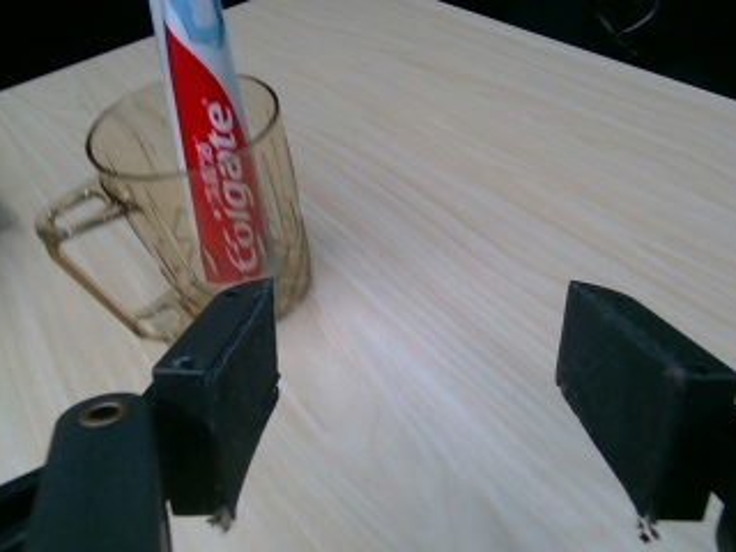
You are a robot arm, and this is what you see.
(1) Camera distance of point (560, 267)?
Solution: The depth is 263 mm.
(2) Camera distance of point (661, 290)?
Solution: The depth is 249 mm.
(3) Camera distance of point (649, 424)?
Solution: The depth is 71 mm.
